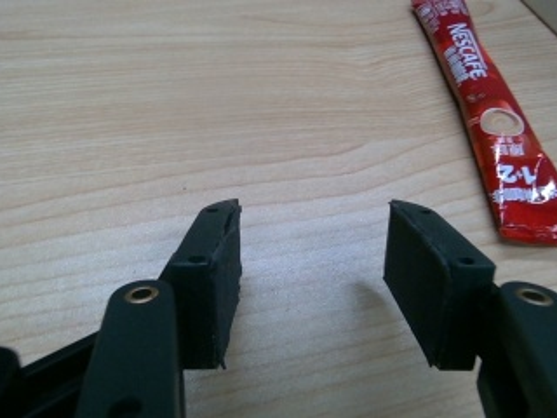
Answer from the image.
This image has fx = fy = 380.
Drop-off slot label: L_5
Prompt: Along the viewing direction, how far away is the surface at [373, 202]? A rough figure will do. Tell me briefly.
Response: It's about 131 mm away.

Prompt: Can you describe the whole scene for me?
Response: A black two-fingered gripper is held open over a light wood-grain surface. A red Nescafe sachet lies on the surface at the upper right, and the space between the fingers is empty.

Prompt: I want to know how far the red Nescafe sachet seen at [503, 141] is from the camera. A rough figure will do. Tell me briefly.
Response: Its depth is about 137 mm.

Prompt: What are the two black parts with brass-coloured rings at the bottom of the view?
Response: They are the fingers of the gripper.

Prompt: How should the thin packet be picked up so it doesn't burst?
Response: Gently, across its middle.

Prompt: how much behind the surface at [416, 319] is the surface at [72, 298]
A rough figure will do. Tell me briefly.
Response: Around 26 mm deeper.

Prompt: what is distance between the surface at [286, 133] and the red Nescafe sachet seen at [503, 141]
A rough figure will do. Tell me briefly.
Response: Looks like 80 mm.

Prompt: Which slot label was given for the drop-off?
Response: The drop-off slot label is L_5.

